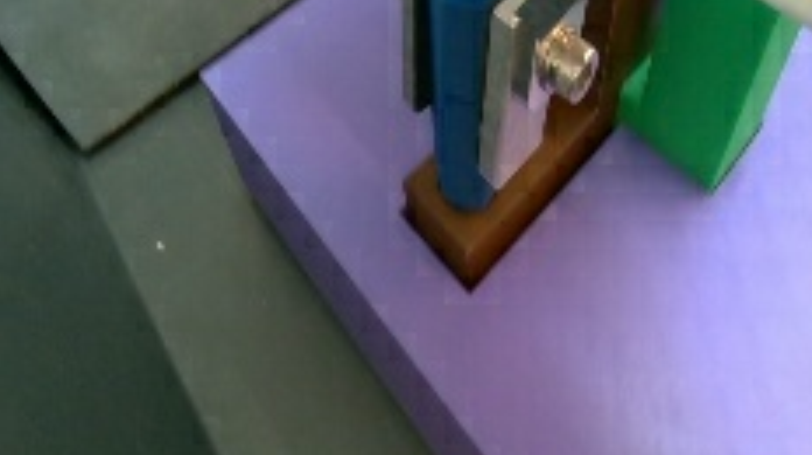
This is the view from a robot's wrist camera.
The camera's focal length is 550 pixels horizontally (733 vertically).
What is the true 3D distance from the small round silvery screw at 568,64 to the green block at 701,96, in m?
0.071 m
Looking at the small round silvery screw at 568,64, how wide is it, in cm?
1.3 cm
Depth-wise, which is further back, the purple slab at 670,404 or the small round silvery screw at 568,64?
the purple slab
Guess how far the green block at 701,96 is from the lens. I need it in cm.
16.1 cm
